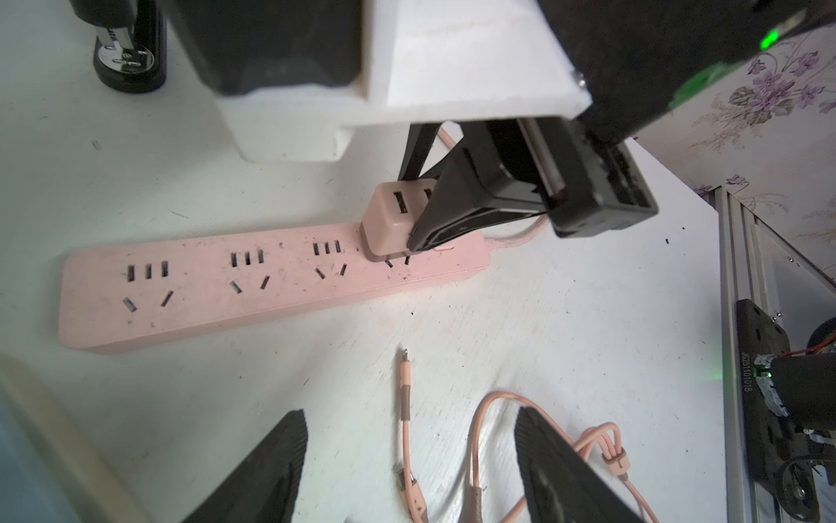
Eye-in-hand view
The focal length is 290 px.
Prompt: Seen from in front of a backlit sign showing this photo, does the pink power strip appear to the right or left of the pink USB charger block @ [392, 222]?
Response: left

Prompt: Which side of the photo is the pink power strip on, left or right?
Response: left

